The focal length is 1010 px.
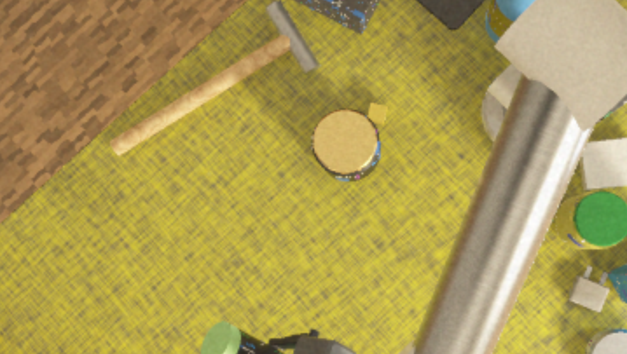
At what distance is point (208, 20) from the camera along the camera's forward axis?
217.3 cm

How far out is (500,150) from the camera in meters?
0.852

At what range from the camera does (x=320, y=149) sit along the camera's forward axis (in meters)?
1.296

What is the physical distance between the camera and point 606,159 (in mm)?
1363

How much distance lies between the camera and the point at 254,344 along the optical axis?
1163 millimetres

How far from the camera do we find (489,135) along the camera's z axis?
1.383m

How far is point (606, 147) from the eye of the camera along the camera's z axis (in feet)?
4.476
